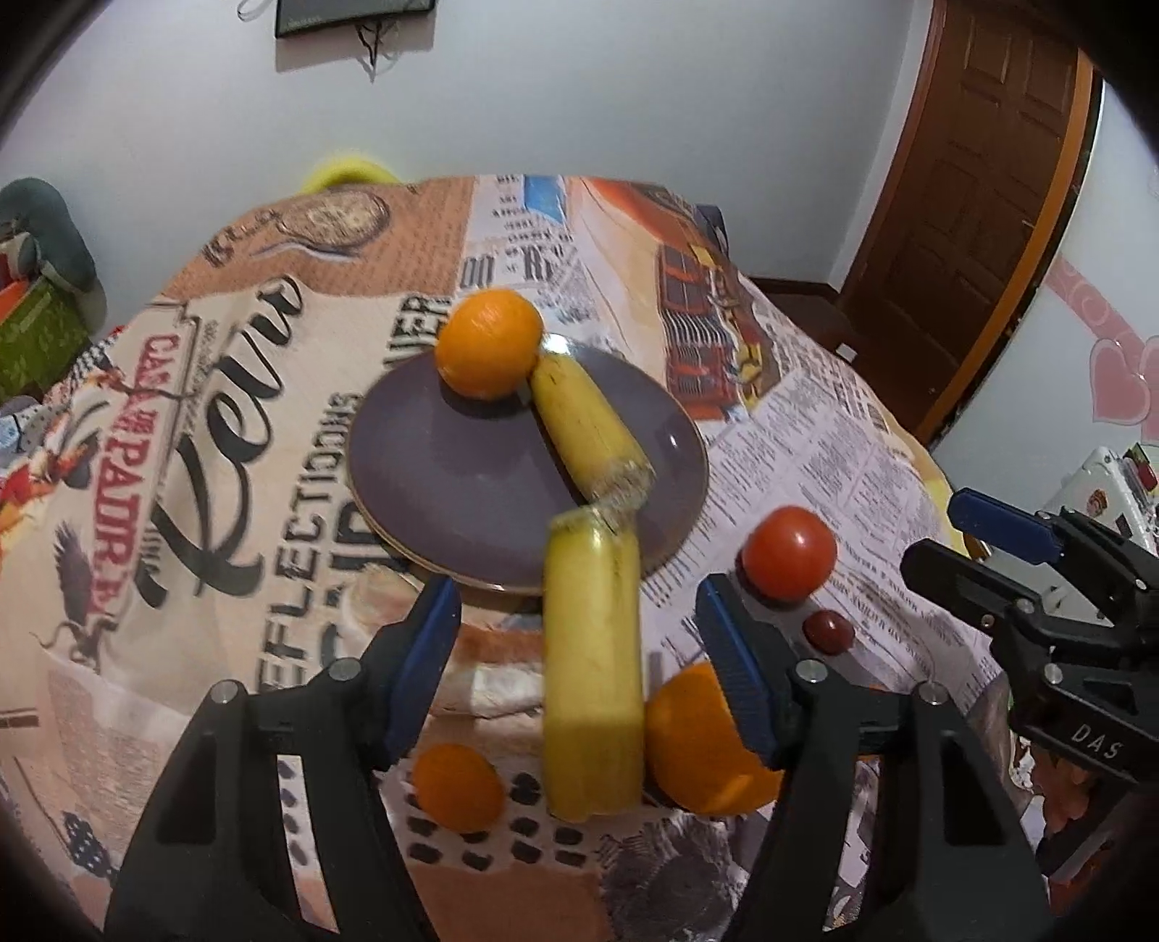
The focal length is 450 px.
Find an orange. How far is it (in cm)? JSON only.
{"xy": [489, 341], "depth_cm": 22.5}
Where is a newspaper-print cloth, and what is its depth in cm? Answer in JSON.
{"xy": [211, 580], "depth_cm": 16.0}
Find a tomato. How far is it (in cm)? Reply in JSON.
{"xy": [790, 554], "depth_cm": 18.5}
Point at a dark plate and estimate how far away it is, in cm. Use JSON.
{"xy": [461, 482], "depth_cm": 22.1}
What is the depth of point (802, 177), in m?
1.362
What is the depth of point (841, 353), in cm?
159.4
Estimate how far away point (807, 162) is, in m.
1.305
